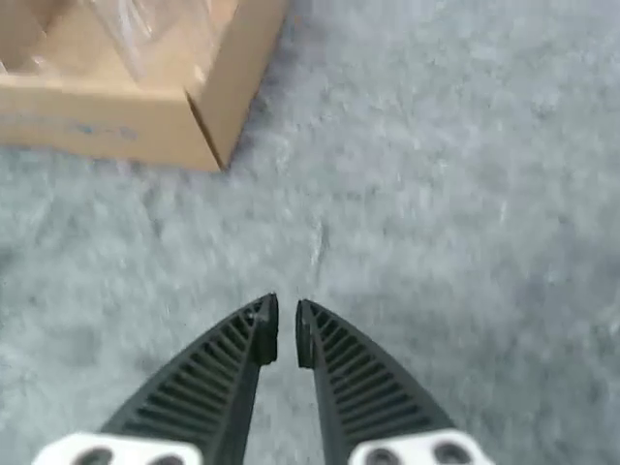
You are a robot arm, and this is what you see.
**Question:** Checking: how far is the spot at pixel (130, 62) from my camera right now? Reply in plain English.
**Answer:** Somewhere near 0.28 meters.

**Question:** what is distance of the spot at pixel (236, 80) to the camera
Reply in plain English.
**Answer:** It's roughly 0.23 meters from the lens.

**Question:** Which one is more in the foreground, the spot at pixel (72, 378) or the spot at pixel (41, 154)? Reply in plain English.
**Answer:** The spot at pixel (72, 378) sits closer.

**Question:** Determine whether the spot at pixel (599, 221) is located at a distance greater than 0.094 meters from the camera. Reply YES or NO.
**Answer:** YES

**Question:** Distance, the spot at pixel (41, 154) to the spot at pixel (599, 221)? Reply in plain English.
**Answer:** It's about 0.29 meters.

**Question:** Judging from the image, how far is the spot at pixel (463, 427) from the spot at pixel (236, 80)? Reply in plain English.
**Answer:** Around 0.19 meters.

